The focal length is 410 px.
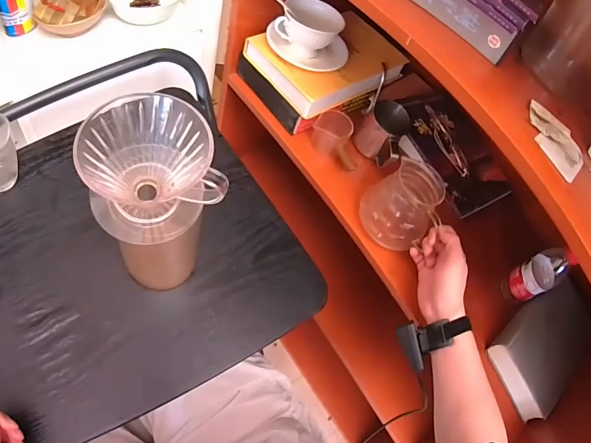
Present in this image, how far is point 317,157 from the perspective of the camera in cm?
67.6

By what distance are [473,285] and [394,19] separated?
44.4 centimetres

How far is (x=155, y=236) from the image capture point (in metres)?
0.331

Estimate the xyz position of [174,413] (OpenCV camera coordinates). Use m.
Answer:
(-0.160, 0.275, 0.509)

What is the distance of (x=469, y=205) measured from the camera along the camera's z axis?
64.0cm

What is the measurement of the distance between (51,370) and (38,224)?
0.188 m

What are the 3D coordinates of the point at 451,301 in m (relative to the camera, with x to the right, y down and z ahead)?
(0.203, 0.101, 0.488)

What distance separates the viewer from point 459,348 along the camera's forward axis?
46.5cm

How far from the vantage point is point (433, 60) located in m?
0.381

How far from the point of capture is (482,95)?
1.228 feet

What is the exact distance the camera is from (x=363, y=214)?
617 millimetres

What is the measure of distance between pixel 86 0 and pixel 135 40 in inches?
4.61

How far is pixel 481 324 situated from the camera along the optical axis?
604mm

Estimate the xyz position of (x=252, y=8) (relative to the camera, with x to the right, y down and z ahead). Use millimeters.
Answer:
(-56, -341, 585)

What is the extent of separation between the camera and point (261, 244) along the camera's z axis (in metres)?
0.501
